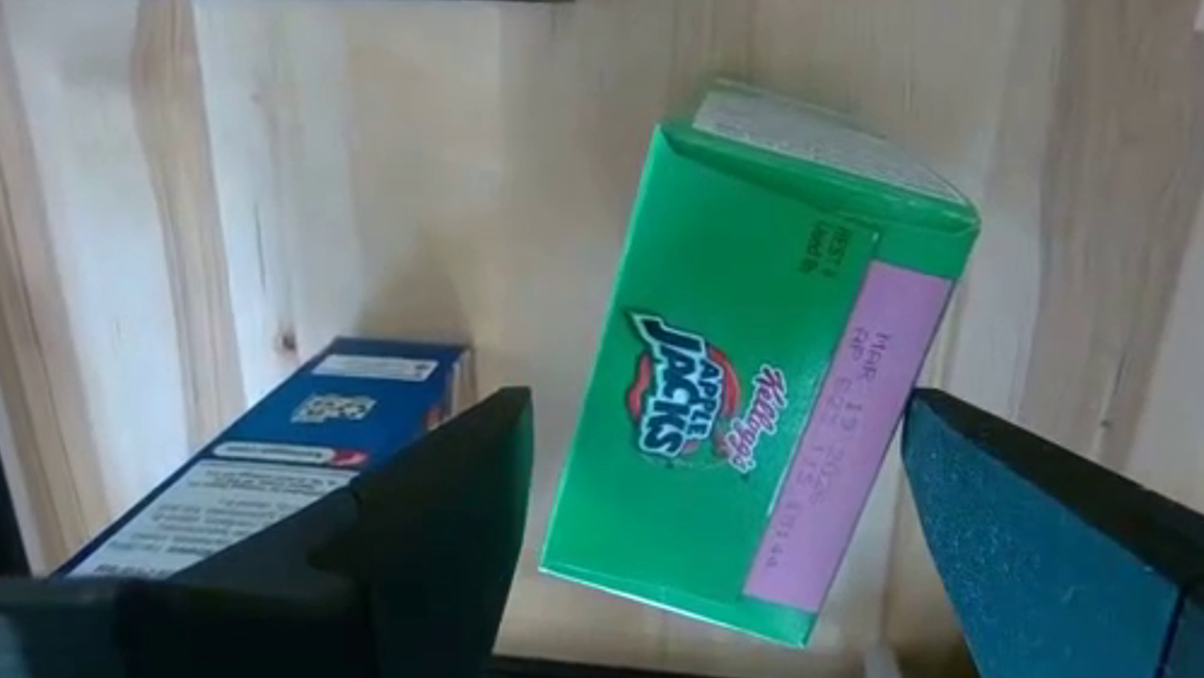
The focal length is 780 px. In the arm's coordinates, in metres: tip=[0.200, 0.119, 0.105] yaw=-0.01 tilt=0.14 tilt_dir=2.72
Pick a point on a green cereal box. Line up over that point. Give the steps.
Green cereal box: at (756, 367)
Where the gripper would land: (732, 422)
Error right in the picture ≈ 0.003 m
Error up in the picture ≈ 0.008 m
Picture right, in the arm's axes = (cos(yaw), sin(yaw)) = (cos(-0.01), sin(-0.01)) = (1.000, -0.010)
Picture up, in the arm's axes = (-sin(yaw), cos(yaw)) = (0.010, 1.000)
Move = error right * picture right + error up * picture up = 0.003 * (1.000, -0.010) + 0.008 * (0.010, 1.000) = (0.003, 0.008) m
Goal = tip + move = (0.200, 0.119) + (0.003, 0.008) = (0.203, 0.127) m
Distance to move = sqrt(0.003^2 + 0.008^2) = 0.009 m
Lined up already (within 0.02 m)? 0.009 < 0.02, so yes
